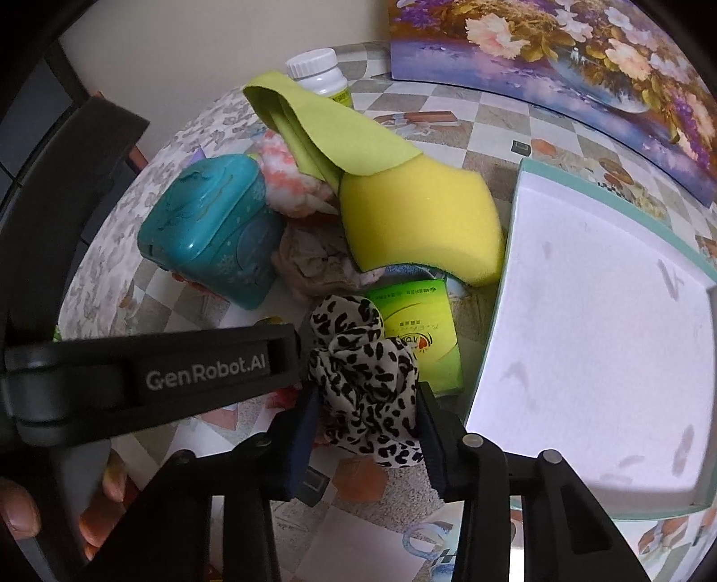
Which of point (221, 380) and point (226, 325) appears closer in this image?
point (221, 380)

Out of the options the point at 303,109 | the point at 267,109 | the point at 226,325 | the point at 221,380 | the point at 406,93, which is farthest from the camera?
the point at 406,93

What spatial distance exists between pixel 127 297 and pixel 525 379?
392 mm

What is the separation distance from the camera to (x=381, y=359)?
0.11 m

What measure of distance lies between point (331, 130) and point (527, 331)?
155 millimetres

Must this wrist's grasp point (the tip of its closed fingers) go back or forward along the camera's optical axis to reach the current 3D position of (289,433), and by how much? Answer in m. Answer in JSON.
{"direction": "back", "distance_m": 0.049}

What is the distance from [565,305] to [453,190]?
0.350 ft

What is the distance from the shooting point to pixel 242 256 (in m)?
0.15

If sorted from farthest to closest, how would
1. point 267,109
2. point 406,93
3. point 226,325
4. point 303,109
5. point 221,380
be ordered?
point 406,93 → point 226,325 → point 267,109 → point 303,109 → point 221,380

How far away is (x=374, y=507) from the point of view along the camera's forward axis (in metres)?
0.13

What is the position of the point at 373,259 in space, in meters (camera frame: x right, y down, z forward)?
(0.005, -0.025, 0.120)

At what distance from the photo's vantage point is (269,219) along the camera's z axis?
6.26 inches

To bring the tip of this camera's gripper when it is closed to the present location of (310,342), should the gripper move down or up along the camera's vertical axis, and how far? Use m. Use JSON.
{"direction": "up", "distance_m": 0.019}

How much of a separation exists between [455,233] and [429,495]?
0.468 ft

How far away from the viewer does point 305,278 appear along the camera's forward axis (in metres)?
0.17

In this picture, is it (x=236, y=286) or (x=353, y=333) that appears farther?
(x=236, y=286)

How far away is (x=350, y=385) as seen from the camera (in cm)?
11.3

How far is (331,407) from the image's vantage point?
0.362ft

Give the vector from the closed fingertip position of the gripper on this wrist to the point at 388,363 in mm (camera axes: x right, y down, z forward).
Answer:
(9, -17, -15)

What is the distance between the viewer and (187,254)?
11.5cm

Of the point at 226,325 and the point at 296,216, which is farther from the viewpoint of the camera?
the point at 226,325

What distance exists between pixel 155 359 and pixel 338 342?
0.08m

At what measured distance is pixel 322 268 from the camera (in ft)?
0.57

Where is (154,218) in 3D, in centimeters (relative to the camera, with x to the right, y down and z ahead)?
(-13.2, -6.2, 12.9)

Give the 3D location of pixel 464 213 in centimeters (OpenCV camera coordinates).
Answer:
(5.4, -5.5, 13.4)

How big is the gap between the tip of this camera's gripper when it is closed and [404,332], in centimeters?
3.6

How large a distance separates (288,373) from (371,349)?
4.2 centimetres
